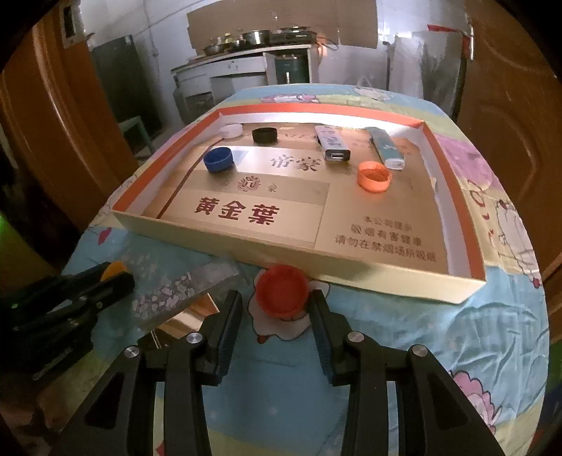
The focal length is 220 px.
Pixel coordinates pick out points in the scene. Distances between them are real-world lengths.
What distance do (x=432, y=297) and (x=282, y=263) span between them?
9.7cm

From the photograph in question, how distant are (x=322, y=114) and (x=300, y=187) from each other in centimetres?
14.4

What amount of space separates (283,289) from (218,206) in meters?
0.100

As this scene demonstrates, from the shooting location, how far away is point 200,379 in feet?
0.200

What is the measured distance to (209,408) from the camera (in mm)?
90

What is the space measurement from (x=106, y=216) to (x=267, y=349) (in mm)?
249

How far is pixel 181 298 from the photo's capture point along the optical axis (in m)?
0.118

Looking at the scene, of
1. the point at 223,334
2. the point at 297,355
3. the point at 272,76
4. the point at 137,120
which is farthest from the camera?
the point at 272,76

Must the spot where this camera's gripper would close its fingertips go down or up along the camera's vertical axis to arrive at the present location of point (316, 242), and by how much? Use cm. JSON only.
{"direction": "up", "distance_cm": 3.5}

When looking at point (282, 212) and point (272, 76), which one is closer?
point (282, 212)

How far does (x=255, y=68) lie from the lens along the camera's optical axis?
1234mm

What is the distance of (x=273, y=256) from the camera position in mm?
125

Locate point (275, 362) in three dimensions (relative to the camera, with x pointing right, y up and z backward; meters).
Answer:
(-0.001, -0.067, -0.105)

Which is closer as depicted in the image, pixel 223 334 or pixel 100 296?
pixel 223 334

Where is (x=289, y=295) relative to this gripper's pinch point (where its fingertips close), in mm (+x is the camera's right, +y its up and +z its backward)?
(6, 5, 11)

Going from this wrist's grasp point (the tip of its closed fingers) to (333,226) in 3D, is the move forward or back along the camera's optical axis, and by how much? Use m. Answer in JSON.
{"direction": "forward", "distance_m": 0.024}

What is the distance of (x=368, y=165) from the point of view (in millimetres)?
171

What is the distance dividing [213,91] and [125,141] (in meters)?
1.679

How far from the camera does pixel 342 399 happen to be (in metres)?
0.087

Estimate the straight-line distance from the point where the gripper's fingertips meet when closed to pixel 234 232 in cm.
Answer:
6.4

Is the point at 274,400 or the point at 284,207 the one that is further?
the point at 284,207

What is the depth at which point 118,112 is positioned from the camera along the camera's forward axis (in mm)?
1612

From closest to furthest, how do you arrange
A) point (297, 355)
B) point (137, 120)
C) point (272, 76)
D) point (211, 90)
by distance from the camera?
point (297, 355) → point (137, 120) → point (272, 76) → point (211, 90)

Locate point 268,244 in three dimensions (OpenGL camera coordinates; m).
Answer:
(-0.004, -0.002, -0.115)

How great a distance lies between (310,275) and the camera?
0.420 ft

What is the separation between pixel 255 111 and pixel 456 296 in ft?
1.037

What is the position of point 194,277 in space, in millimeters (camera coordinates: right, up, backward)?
(-51, -23, -126)
